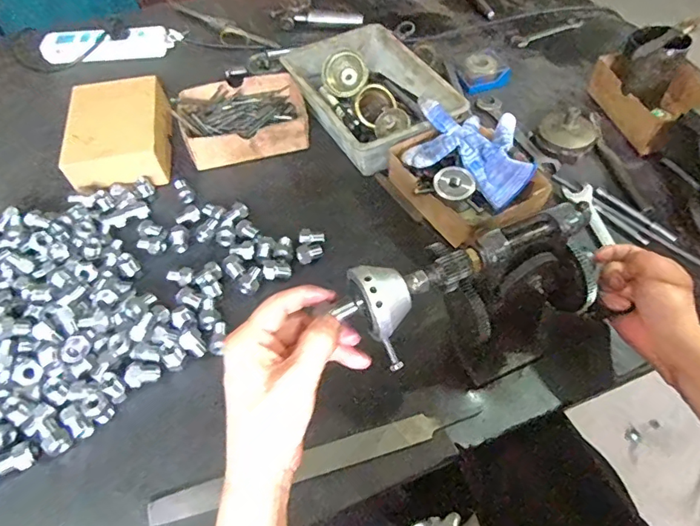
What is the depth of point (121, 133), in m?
0.626
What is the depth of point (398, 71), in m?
0.663
